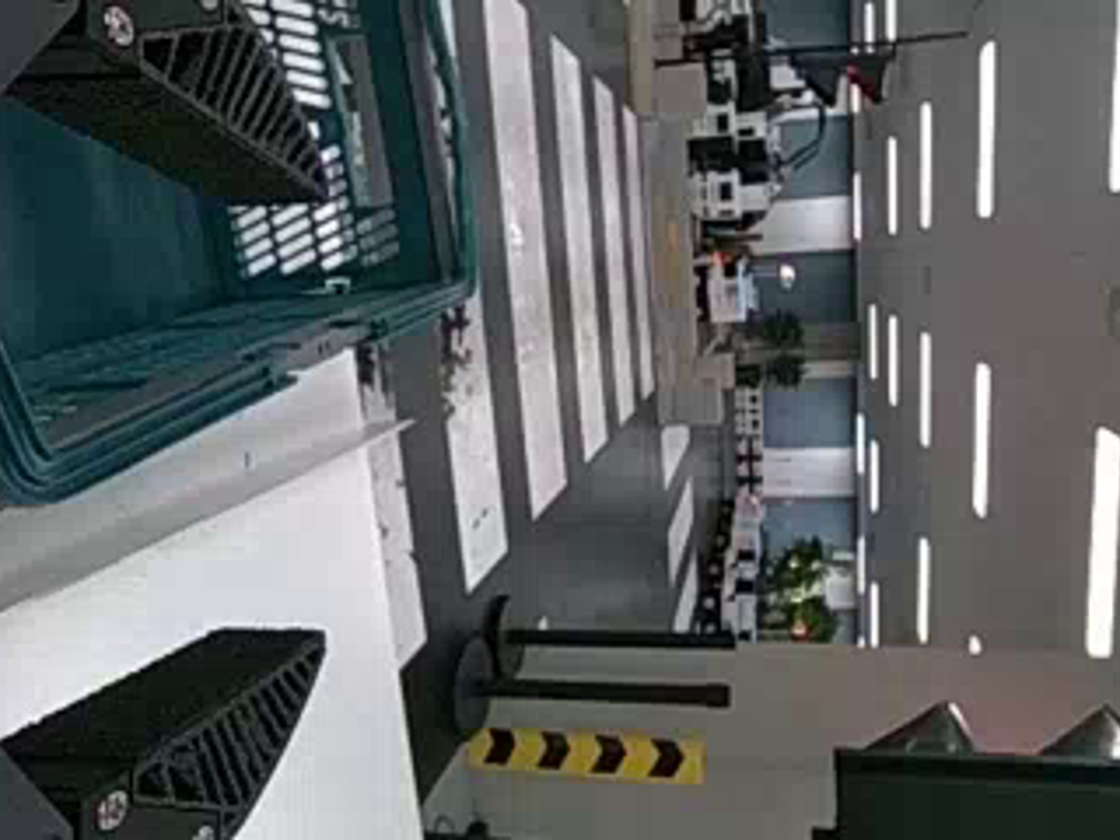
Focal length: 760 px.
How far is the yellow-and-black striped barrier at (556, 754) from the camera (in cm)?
253.7
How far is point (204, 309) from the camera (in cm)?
44.2
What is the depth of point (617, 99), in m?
5.36
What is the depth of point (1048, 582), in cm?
463.8
